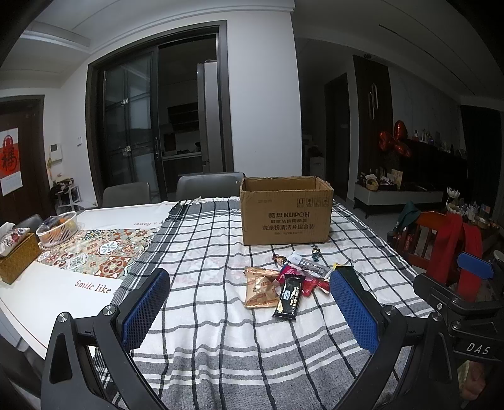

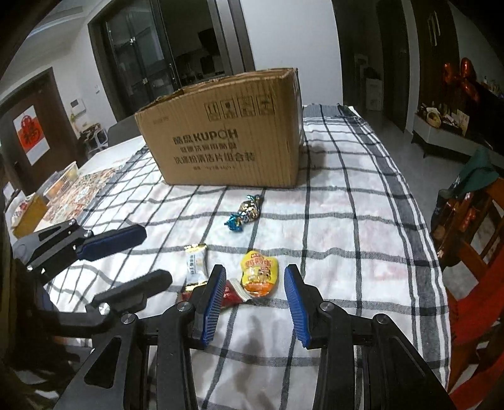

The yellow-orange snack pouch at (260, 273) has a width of 34 millimetres.
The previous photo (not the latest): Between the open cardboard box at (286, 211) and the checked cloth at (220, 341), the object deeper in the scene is the open cardboard box.
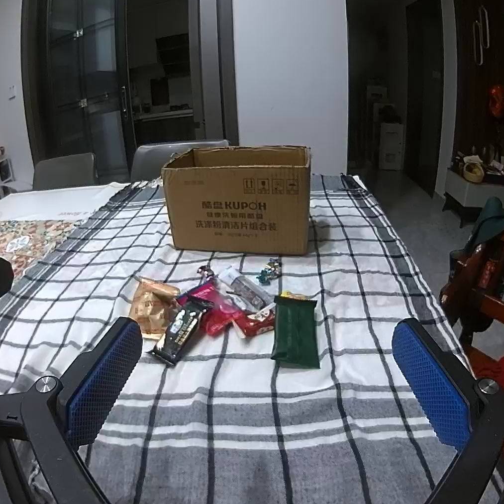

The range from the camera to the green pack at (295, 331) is 321 millimetres.
